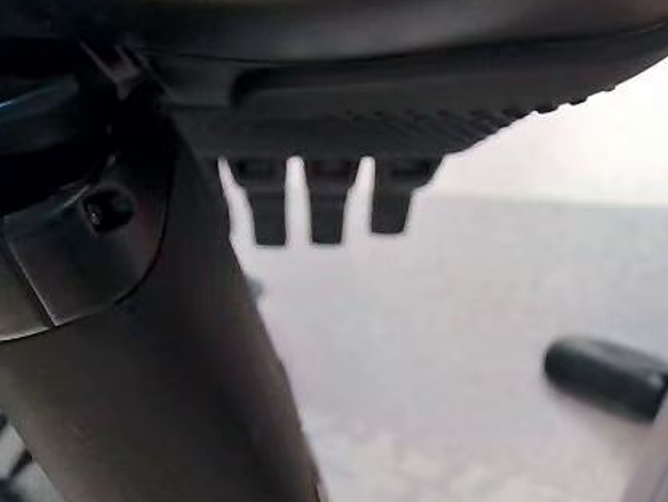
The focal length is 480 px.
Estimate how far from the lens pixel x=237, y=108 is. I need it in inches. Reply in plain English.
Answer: Looking through the camera, pixel x=237, y=108 is about 2.7 in away.
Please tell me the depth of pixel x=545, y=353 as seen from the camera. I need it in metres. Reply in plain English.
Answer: From the lens, pixel x=545, y=353 is about 0.644 m away.
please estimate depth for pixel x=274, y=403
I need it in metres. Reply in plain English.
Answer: The estimated depth of pixel x=274, y=403 from the camera is 0.080 m.
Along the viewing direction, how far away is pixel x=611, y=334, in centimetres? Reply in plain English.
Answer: The distance between the lens and pixel x=611, y=334 is 62.7 cm.
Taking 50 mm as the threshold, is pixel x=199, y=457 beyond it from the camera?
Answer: yes
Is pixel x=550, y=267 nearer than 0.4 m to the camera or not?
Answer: no
